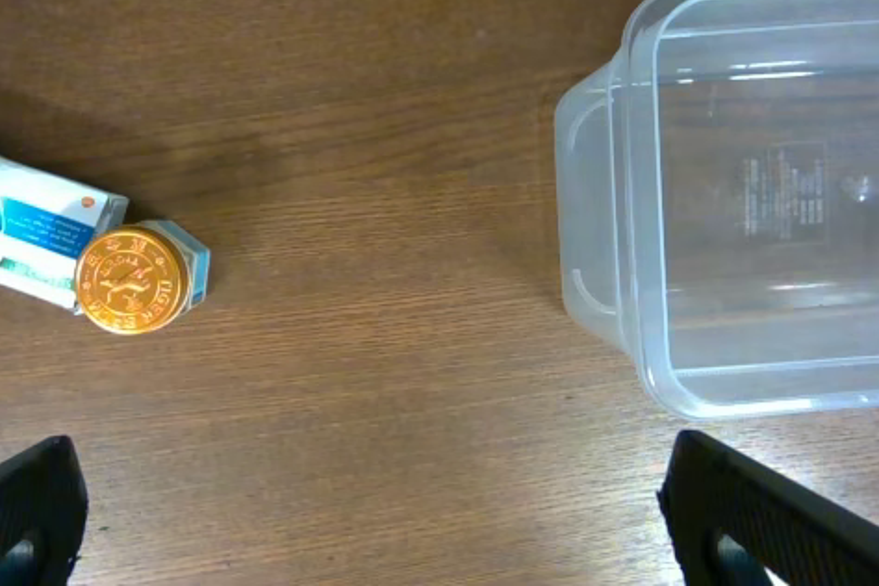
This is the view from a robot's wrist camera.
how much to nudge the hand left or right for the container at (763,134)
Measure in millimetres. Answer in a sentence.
Measured left/right from the fingertips, the container at (763,134) sits 180 millimetres to the right.

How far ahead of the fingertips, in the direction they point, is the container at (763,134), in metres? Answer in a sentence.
In the gripper's forward direction, the gap from the tips to the container at (763,134) measures 0.208 metres.

